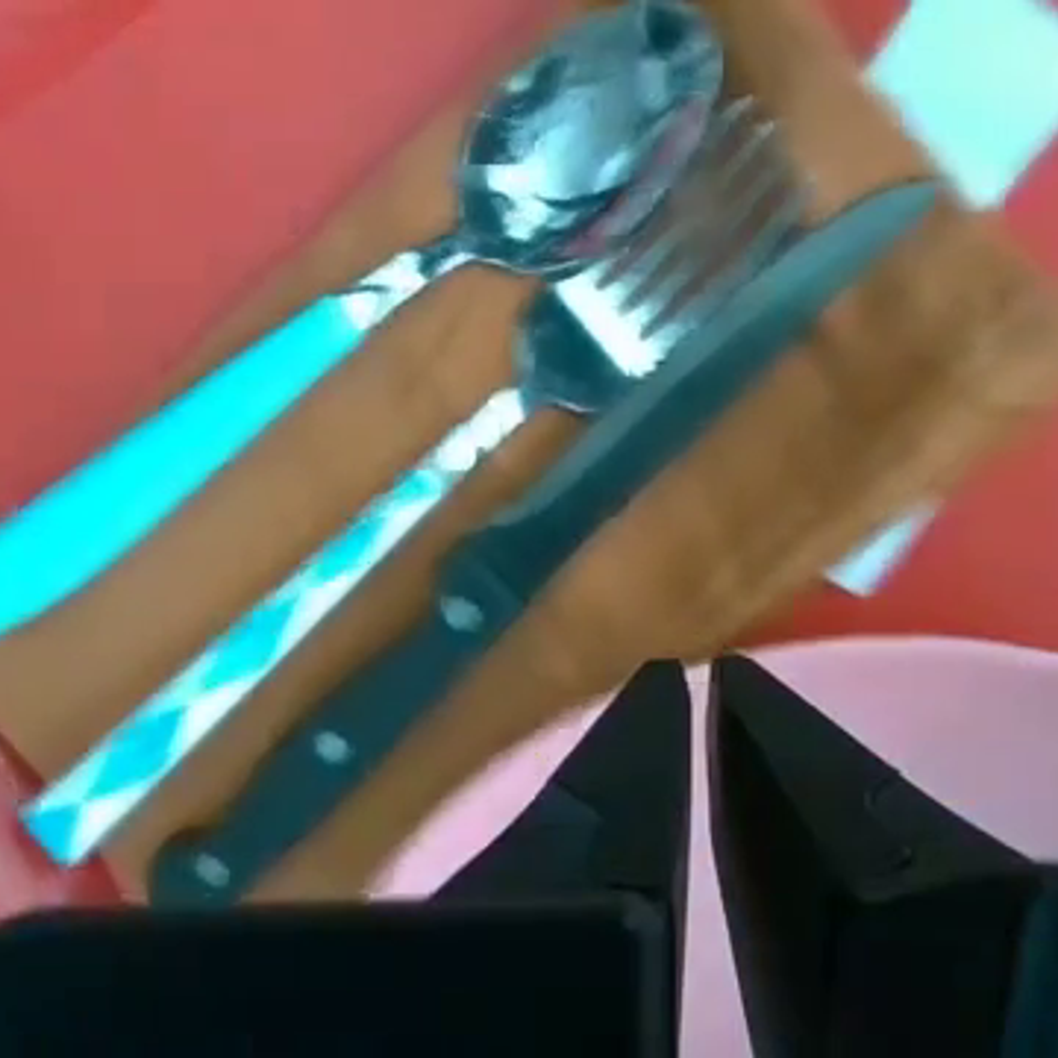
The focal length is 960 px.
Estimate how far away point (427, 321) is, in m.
0.20
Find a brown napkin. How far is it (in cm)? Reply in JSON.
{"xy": [944, 354], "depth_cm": 17.3}
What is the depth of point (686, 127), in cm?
17.9
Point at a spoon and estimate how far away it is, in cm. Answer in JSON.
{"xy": [592, 119], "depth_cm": 18.3}
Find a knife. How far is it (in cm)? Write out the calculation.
Location: (501, 562)
Edges: (508, 505), (566, 563)
Span in the image = √((566 - 508)² + (563 - 505)²) = 82 px
Actual span ≈ 1.6 cm
Depth = focal length × actual span / span in the image = 960 × 1.6 / 82 = 18.7 cm
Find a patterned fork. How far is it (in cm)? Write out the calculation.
Location: (645, 295)
Edges: (65, 862), (780, 151)
Span in the image = √((780 - 65)² + (862 - 151)²) = 1008 px
Actual span ≈ 20.8 cm
Depth = focal length × actual span / span in the image = 960 × 20.8 / 1008 = 19.8 cm
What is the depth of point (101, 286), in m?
0.21
